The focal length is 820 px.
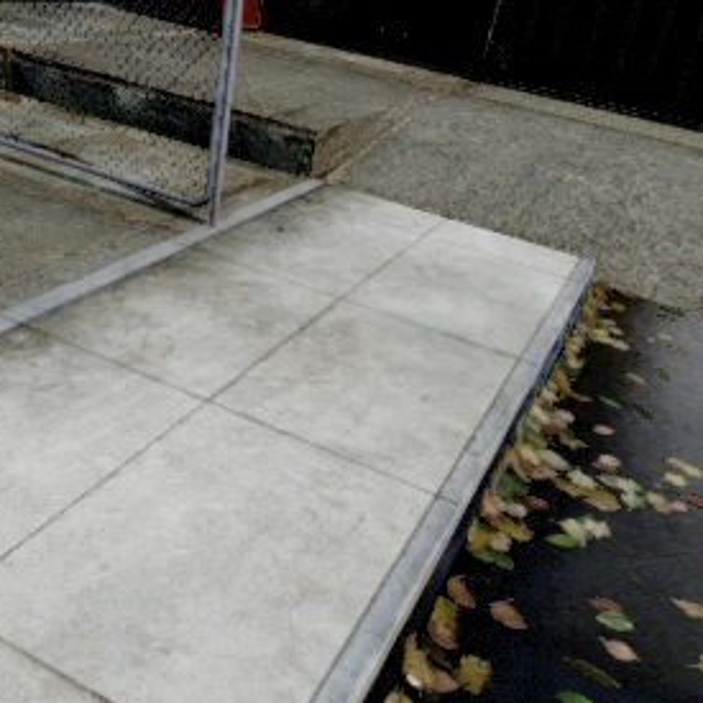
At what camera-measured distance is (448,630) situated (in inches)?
140

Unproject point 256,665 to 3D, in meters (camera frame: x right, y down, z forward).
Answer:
(-0.35, 1.15, 2.94)

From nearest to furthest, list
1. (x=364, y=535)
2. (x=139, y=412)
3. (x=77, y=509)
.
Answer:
(x=77, y=509) → (x=364, y=535) → (x=139, y=412)

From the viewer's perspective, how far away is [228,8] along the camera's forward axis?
610cm

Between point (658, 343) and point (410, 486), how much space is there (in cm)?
363

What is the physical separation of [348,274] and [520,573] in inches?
122

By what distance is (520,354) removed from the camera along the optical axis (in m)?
5.75

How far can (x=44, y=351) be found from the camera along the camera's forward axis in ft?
15.0

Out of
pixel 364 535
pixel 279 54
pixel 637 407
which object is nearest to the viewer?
pixel 364 535

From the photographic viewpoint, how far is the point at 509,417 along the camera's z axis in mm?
4946

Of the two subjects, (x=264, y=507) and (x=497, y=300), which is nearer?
(x=264, y=507)

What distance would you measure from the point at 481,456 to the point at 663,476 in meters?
1.29

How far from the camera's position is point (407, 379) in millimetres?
5110

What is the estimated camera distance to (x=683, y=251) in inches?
331

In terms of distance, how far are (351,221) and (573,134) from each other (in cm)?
444

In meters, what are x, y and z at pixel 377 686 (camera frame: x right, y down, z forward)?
(0.09, 1.33, 3.22)

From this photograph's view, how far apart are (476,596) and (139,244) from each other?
3856mm

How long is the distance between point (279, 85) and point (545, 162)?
343 cm

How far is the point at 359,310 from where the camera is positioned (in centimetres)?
590

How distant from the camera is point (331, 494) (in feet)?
12.9

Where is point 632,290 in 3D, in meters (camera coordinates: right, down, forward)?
(2.60, -0.57, 7.91)

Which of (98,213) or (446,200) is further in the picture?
(446,200)

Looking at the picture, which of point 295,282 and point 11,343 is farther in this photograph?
point 295,282
